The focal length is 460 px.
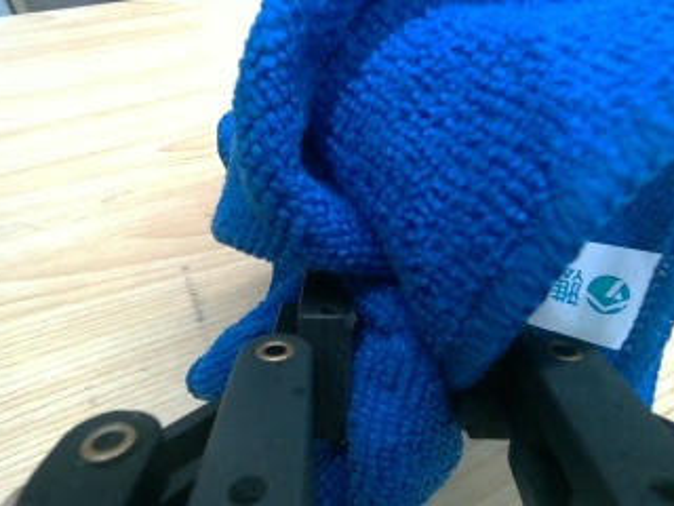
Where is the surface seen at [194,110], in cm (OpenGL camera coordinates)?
(-8.2, 8.2, -26.6)

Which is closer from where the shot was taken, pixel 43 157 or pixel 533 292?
pixel 533 292

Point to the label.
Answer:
[597,294]

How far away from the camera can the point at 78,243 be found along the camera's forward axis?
0.660 feet

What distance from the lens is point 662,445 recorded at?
51 millimetres

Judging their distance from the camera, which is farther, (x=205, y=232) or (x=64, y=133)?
(x=64, y=133)

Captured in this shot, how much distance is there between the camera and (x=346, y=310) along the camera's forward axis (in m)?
0.080

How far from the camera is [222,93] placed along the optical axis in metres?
0.278

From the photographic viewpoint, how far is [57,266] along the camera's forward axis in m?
0.193

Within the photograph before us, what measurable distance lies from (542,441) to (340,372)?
0.033 m

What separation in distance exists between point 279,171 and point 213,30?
0.987 feet

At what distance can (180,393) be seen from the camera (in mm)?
163

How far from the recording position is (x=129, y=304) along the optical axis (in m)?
0.184

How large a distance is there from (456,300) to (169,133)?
225 mm

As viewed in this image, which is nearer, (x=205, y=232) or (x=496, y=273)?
(x=496, y=273)

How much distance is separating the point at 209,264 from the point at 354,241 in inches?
5.25

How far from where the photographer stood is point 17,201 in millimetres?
213

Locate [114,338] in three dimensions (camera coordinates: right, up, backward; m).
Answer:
(-0.084, -0.032, -0.174)
